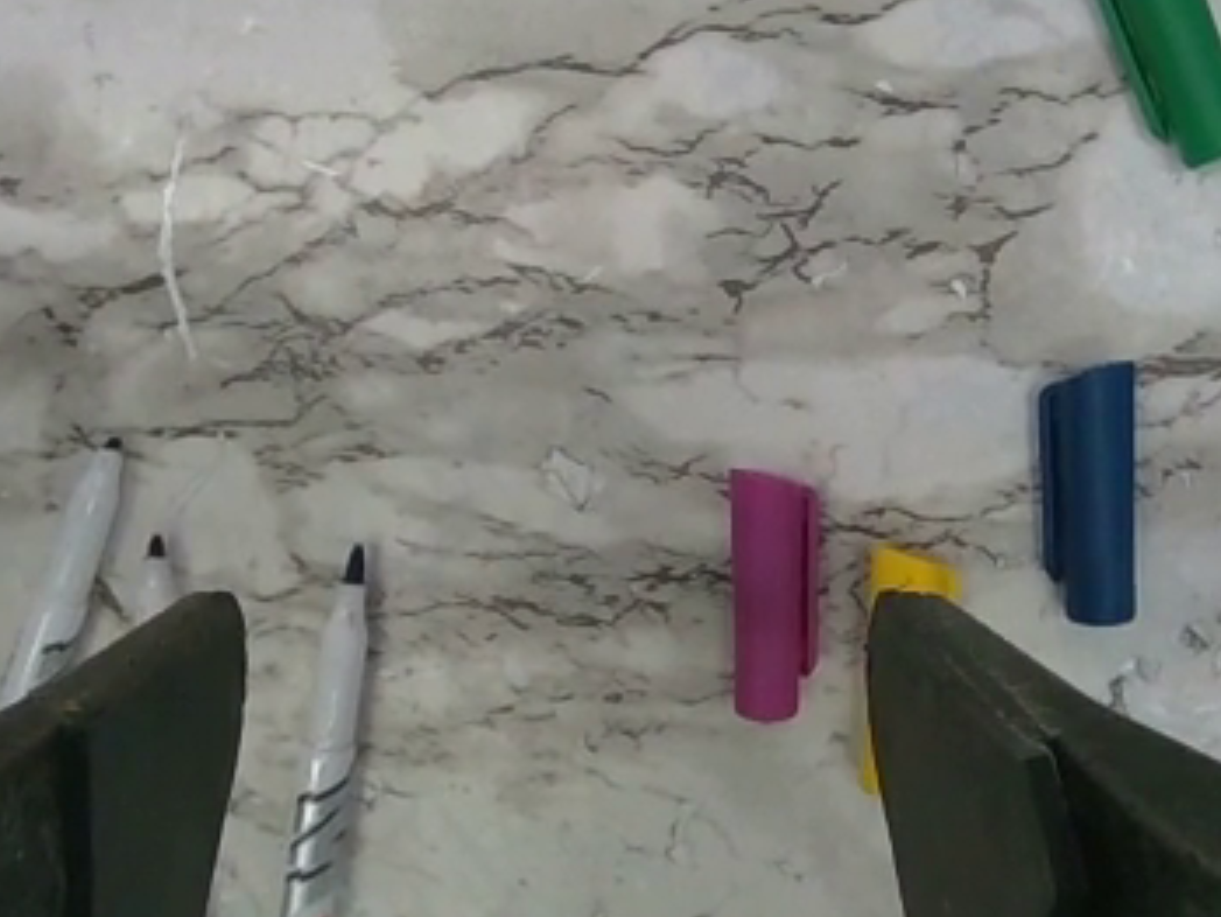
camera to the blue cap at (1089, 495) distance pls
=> 21.6 cm
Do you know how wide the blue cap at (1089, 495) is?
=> 1.4 cm
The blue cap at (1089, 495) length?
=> 4.1 cm
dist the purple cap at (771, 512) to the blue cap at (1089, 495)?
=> 5.0 cm
